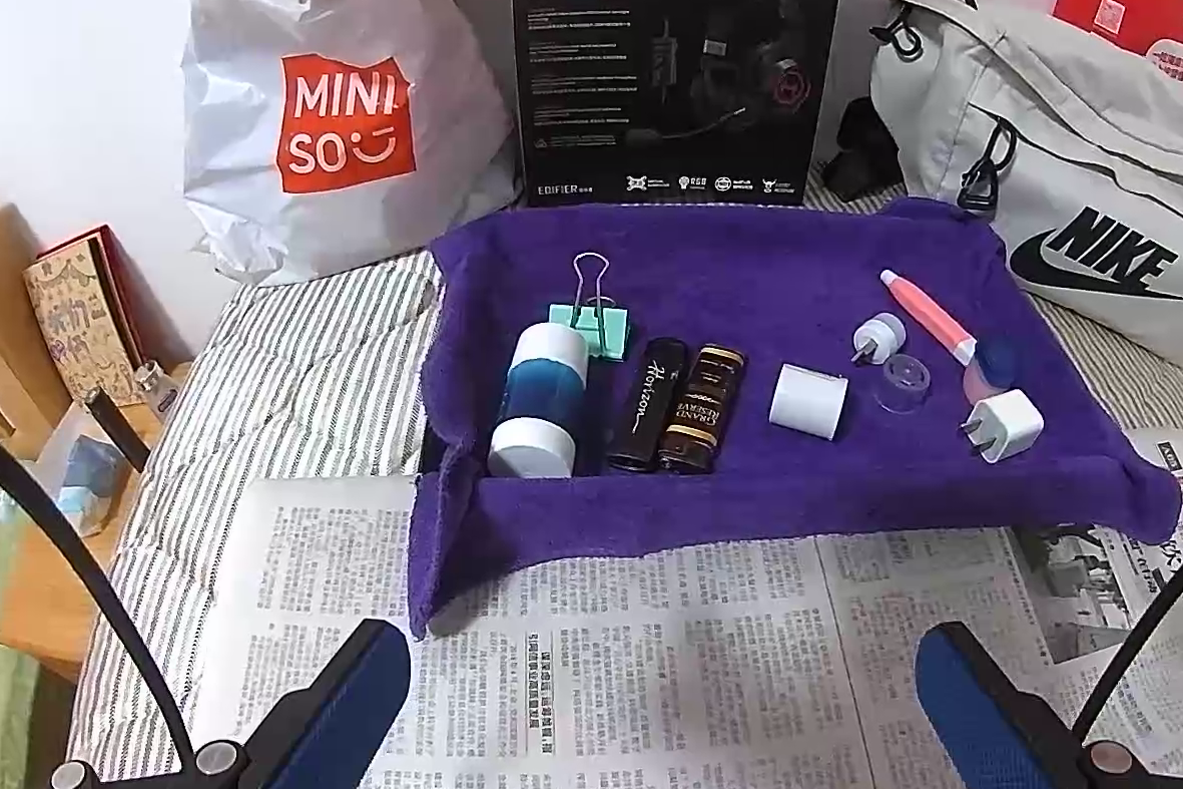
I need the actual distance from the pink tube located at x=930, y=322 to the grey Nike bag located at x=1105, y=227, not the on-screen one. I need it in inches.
about 6.1 inches
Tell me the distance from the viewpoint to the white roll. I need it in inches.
about 10.7 inches
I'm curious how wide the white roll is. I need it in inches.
about 1.3 inches
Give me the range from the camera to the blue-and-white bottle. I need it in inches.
about 10.0 inches
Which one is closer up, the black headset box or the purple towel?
the purple towel
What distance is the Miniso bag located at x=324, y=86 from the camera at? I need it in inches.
about 10.2 inches
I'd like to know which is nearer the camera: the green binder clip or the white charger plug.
the white charger plug
